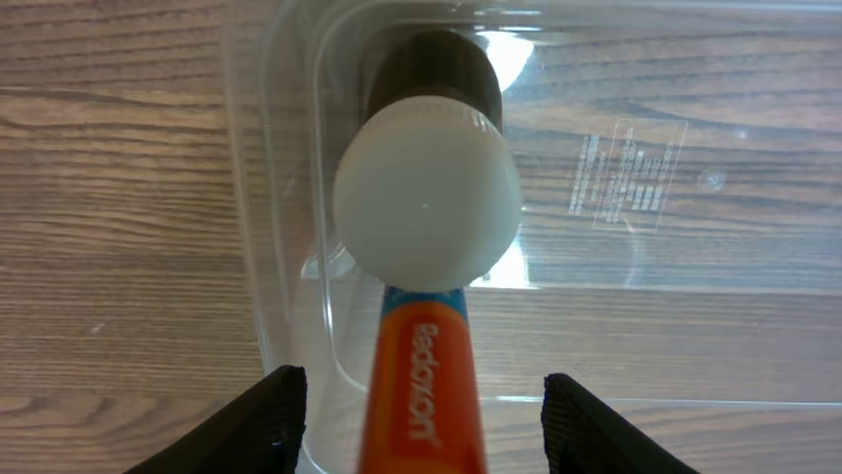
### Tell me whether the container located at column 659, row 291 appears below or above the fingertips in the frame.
above

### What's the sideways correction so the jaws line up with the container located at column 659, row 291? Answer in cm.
right by 11.6

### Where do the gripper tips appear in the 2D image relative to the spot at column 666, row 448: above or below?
above

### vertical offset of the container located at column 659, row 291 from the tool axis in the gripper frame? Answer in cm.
down by 4.2

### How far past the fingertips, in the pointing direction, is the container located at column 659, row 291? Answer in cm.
10.4

